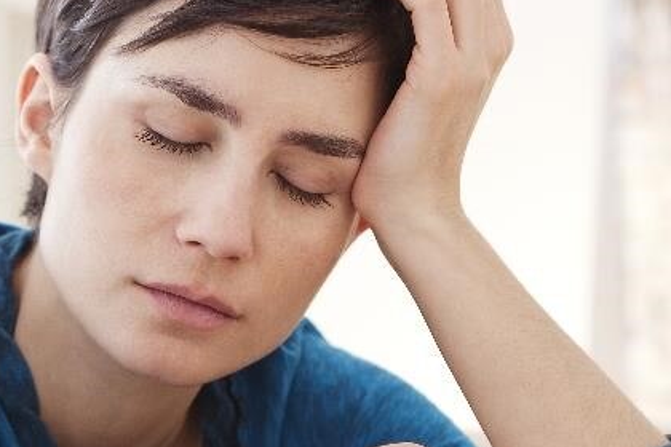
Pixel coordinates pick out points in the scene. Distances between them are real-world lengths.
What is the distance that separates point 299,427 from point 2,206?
1117mm

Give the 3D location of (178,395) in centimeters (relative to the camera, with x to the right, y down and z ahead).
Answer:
(-13, 14, 126)

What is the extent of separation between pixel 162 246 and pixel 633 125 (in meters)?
3.64

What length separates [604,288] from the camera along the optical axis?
458 cm

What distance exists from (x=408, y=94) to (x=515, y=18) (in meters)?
3.45

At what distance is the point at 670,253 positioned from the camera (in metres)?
4.52

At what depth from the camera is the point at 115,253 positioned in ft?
3.54

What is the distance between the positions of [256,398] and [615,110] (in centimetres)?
336

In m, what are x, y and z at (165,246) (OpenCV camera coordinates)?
(-0.12, 0.02, 1.06)

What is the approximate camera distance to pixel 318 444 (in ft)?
4.45

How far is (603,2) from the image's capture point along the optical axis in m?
4.57

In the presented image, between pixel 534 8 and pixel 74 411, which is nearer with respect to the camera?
pixel 74 411

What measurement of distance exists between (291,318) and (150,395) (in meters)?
0.15

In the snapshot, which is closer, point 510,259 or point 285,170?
point 285,170

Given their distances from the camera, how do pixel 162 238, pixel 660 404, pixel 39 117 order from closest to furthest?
pixel 162 238, pixel 39 117, pixel 660 404

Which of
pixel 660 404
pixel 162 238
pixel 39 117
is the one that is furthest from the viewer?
pixel 660 404

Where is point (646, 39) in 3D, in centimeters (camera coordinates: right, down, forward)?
(88, -52, 455)

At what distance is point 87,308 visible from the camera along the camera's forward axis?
3.62 ft

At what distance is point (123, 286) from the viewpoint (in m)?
1.08

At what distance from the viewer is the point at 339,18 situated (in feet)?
3.71

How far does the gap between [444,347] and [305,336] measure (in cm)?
29

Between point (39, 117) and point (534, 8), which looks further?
point (534, 8)

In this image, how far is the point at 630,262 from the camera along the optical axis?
14.9 feet
